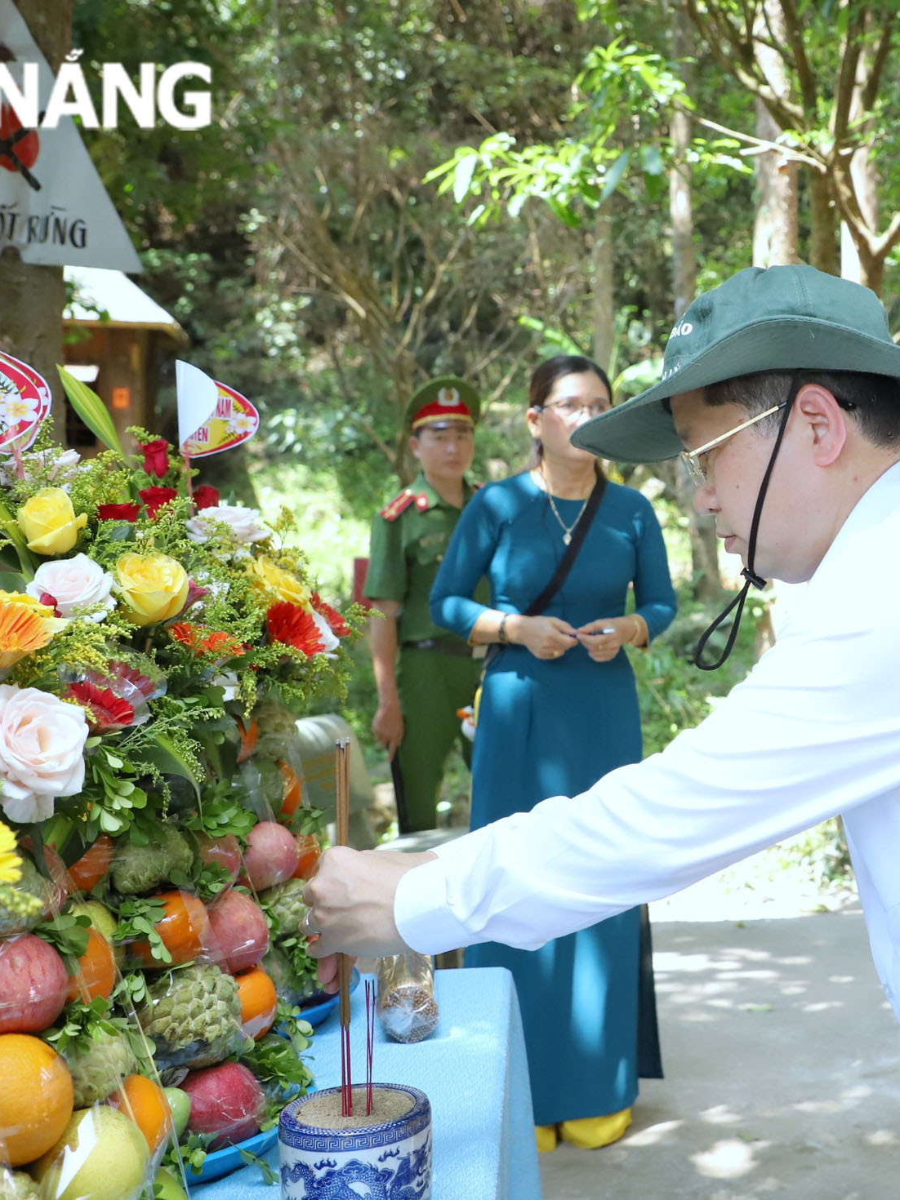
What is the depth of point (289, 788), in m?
1.83
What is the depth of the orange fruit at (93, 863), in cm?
143.2
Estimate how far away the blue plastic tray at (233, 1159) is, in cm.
154.5
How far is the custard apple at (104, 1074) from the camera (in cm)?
127.0
